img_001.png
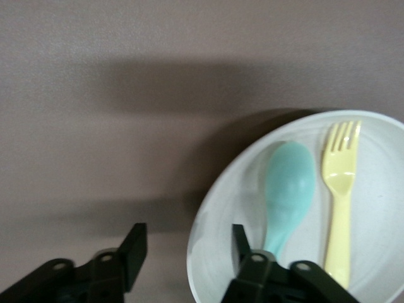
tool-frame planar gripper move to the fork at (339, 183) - 4.5 inches to the right, 1.5 inches up
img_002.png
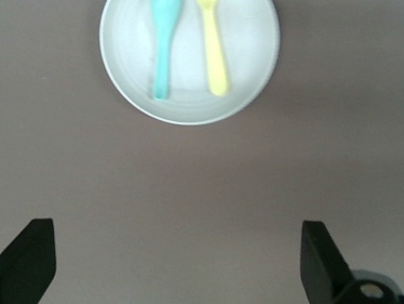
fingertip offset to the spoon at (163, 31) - 1.4 inches to the left, 3.9 inches up, 12.6 inches forward
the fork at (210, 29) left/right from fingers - 0.7 inches to the right
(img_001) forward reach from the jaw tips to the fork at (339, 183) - 1.1 inches
